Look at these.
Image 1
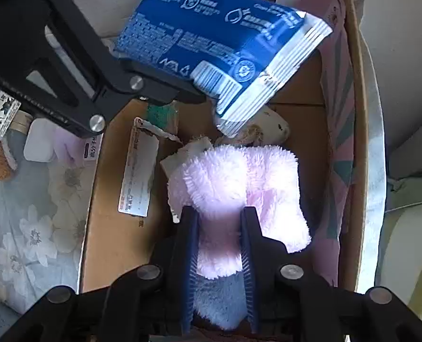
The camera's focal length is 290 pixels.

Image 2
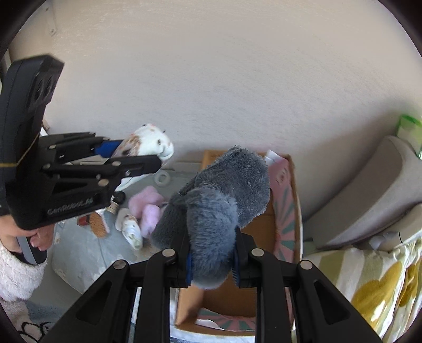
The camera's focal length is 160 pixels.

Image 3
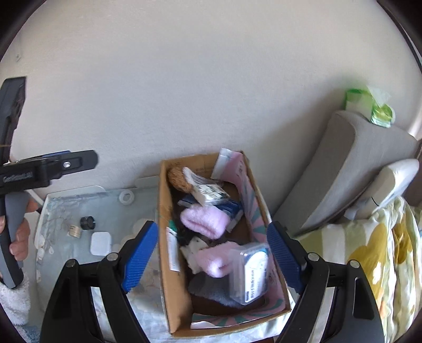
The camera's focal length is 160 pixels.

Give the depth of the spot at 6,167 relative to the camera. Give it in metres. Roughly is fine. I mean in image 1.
0.33 metres.
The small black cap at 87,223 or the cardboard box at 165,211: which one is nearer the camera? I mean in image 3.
The cardboard box.
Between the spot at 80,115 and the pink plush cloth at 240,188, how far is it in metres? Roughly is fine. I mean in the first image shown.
approx 0.07 metres
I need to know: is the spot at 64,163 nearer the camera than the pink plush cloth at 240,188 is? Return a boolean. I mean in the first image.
false
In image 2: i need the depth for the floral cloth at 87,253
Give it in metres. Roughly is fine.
Around 0.30 metres.
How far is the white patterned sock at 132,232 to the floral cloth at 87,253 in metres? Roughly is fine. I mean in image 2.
Looks like 0.17 metres.
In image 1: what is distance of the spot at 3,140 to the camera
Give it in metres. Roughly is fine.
0.33 metres, roughly.
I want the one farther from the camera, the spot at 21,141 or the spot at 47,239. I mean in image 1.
The spot at 21,141, I'd say.
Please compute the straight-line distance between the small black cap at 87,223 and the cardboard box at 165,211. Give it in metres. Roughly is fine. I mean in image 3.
Looks like 0.25 metres.
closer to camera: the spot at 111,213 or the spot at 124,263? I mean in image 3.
The spot at 124,263 is closer.
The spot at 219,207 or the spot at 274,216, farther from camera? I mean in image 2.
My answer is the spot at 274,216.
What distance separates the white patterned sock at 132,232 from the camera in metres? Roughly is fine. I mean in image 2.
Approximately 0.32 metres.
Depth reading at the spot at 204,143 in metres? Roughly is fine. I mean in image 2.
It's roughly 0.35 metres from the lens.
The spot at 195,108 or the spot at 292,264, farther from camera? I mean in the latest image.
The spot at 195,108 is more distant.
